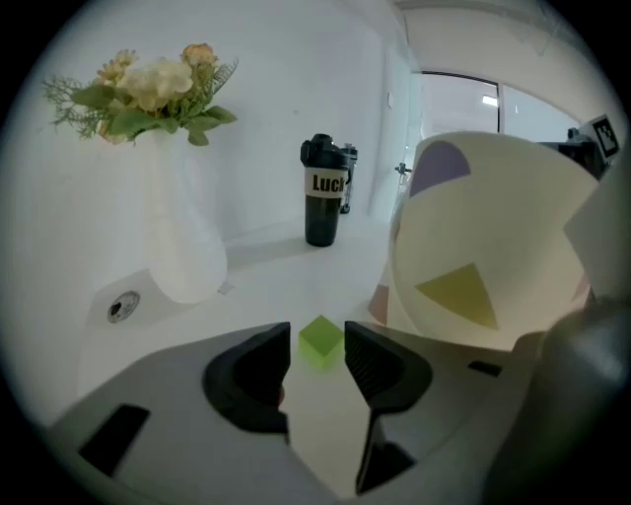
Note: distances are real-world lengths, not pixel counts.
Query: distance from point [383, 137] to point [279, 177]?
Result: About 771 millimeters.
Query: Do you think the green block or point [407, 337] is closer to the camera?
Result: Point [407, 337].
Query: How much more remote from the camera is point [361, 251] than point [359, 378]?
Result: About 244 millimeters.
